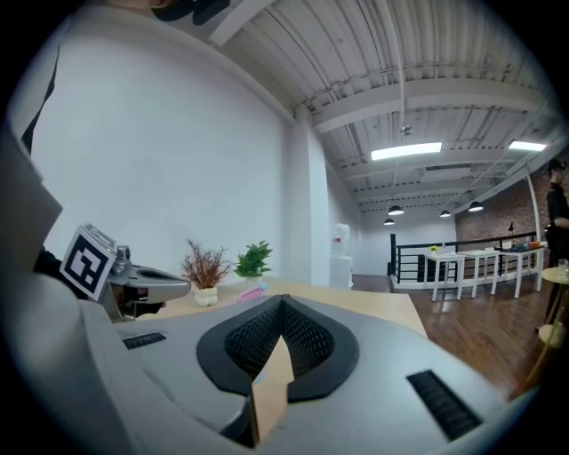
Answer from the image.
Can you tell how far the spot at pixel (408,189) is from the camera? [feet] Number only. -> 10.1
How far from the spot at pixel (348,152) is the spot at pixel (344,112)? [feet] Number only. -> 4.0
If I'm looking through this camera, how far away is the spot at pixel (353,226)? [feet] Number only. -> 12.7
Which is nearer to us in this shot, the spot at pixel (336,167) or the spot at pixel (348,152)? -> spot at pixel (348,152)
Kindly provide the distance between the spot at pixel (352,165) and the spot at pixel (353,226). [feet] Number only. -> 6.0
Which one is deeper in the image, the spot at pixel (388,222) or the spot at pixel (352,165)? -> spot at pixel (388,222)
